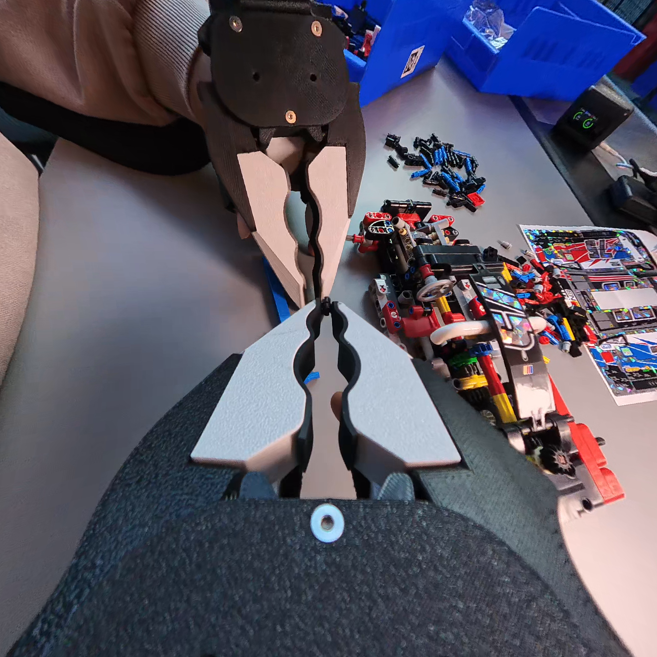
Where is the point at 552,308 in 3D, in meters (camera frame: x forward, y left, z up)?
(0.268, -0.217, 0.020)

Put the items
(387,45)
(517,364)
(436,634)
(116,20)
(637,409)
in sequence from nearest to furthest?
1. (436,634)
2. (517,364)
3. (116,20)
4. (637,409)
5. (387,45)

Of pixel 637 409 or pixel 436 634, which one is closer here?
pixel 436 634

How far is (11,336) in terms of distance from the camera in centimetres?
15.1

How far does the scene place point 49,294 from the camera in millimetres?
170

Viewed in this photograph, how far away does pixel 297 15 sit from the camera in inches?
5.42

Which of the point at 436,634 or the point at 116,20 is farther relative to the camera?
the point at 116,20

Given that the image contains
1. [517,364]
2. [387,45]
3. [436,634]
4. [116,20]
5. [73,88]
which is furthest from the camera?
[387,45]

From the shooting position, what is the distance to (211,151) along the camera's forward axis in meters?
0.147

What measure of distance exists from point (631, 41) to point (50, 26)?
0.775 meters

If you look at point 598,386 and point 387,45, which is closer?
point 598,386

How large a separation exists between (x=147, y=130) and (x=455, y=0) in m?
0.418

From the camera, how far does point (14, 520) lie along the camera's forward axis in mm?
125

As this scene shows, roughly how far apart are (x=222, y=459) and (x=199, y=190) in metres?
0.239

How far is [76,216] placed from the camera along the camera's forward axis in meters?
0.197

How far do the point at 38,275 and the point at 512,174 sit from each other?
0.497 metres

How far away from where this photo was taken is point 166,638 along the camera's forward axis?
0.124 ft

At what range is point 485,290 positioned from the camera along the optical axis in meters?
0.160

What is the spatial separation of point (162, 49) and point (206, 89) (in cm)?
8.6

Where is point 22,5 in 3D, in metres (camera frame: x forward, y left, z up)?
(0.179, 0.196, 0.207)

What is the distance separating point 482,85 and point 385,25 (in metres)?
0.287

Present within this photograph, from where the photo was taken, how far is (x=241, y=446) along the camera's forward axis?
2.61 inches

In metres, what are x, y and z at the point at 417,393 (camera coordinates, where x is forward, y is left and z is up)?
(0.081, -0.026, -0.019)
